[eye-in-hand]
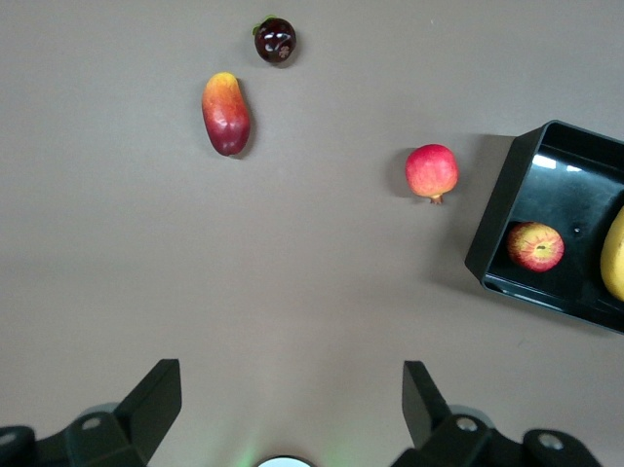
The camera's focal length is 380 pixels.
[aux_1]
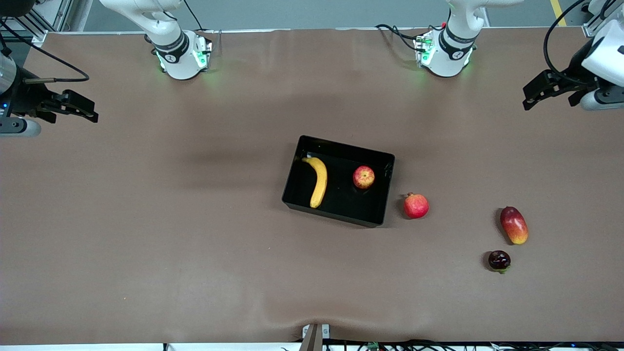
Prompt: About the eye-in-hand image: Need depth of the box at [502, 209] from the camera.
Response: 53.8 centimeters.

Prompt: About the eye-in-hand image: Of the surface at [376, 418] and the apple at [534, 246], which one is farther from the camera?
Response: The surface at [376, 418].

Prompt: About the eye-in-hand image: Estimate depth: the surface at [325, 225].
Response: 62.2 centimeters.

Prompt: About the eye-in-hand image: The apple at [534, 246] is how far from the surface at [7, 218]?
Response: 85.8 centimeters.

